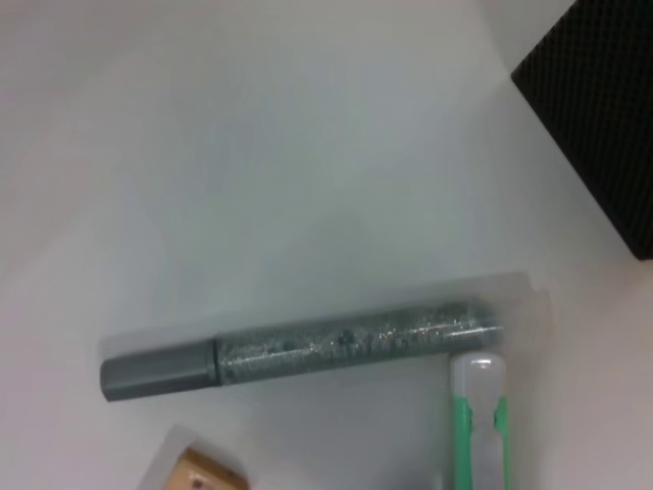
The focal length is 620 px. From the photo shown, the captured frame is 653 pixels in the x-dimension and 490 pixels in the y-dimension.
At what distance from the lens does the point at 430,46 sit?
19.6 centimetres

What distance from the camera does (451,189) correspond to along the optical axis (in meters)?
0.193

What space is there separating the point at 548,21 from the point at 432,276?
89mm

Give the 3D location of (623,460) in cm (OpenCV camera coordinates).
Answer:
(8.7, 6.4, 18.7)

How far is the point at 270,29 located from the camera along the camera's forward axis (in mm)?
195

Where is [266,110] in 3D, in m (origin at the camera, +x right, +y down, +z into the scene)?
(-0.021, -0.042, 0.193)

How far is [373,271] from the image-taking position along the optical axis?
0.622 feet

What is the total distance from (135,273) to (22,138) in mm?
54

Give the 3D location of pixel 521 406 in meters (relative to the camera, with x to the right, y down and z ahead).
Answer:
(0.057, 0.048, 0.187)

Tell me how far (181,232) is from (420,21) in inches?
3.94

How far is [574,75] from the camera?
16.5 centimetres

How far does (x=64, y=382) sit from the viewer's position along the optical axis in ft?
0.604

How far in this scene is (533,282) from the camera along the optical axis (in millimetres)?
191

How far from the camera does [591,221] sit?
193 mm

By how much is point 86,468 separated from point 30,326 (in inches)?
1.77

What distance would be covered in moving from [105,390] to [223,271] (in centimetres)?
4.7

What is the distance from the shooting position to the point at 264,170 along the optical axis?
0.191 metres

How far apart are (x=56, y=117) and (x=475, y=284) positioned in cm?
13.8
